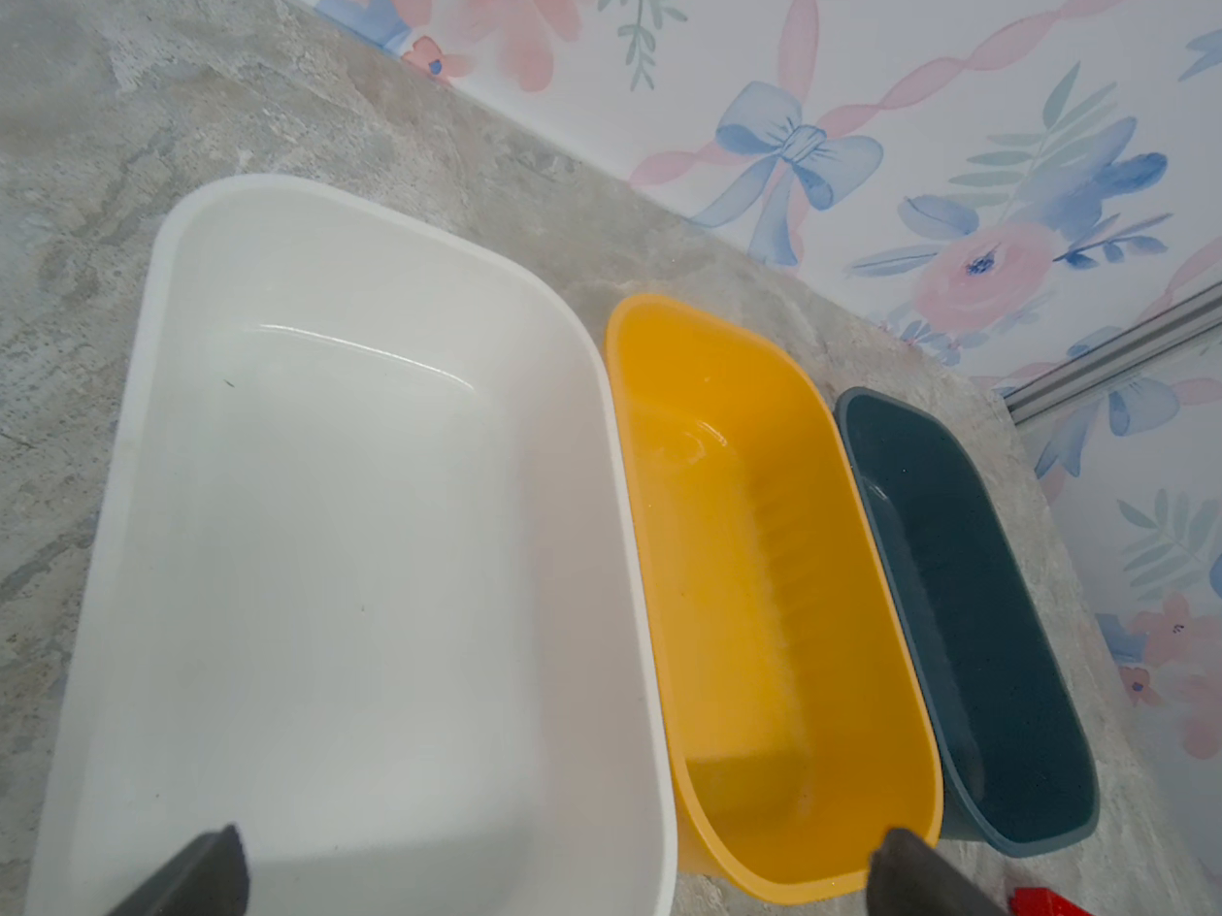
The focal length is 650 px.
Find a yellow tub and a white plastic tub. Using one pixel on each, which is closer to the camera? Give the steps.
Yellow tub: at (794, 712), depth ≈ 34.5 cm
White plastic tub: at (367, 672), depth ≈ 23.4 cm
Comparison: 23.4 < 34.5
Closer: white plastic tub
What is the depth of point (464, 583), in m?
0.268
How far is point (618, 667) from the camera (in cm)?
23.1
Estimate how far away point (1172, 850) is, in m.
0.543
